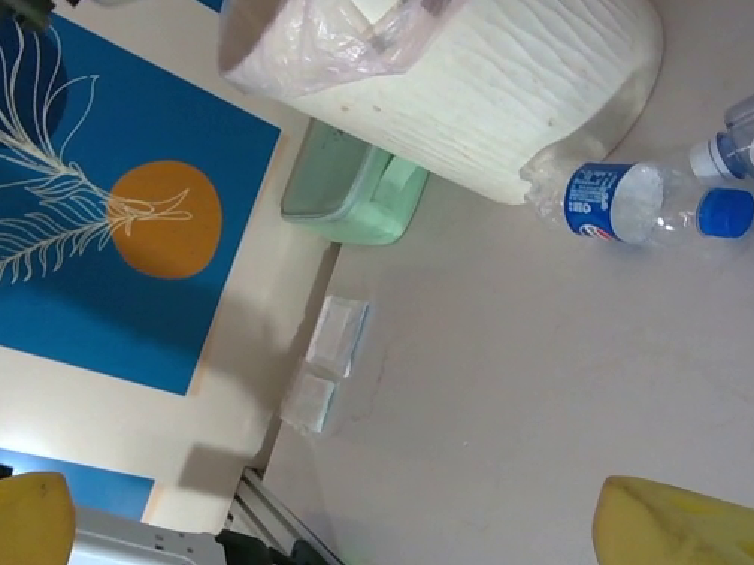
### If the hand sits mid-frame, which side of it, left or right, has less room to spare because of the white cap near column 708, row 165?
right

### Nudging the blue cap near column 724, row 211 sideways with fingers on its left side in the camera's view: toward the gripper or away from the gripper?
away from the gripper

